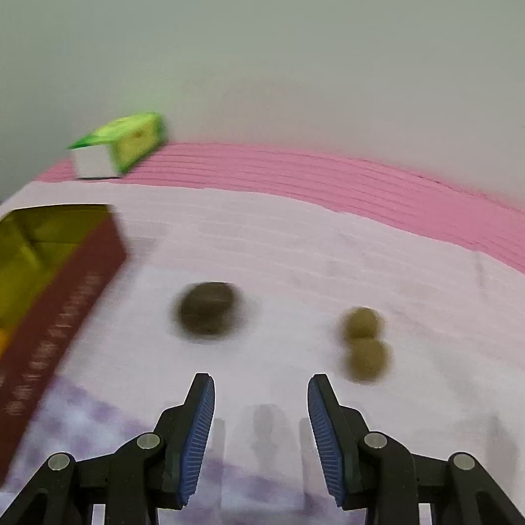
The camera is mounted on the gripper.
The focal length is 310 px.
- With pixel columns counted from the left edge, is the cloth at column 437, row 325's column minus the centre column positive or negative?
- Positive
- If this photo were placed immediately to the right of another photo, would the cloth at column 437, row 325 be closer to the join than to this photo's outer edge?
- No
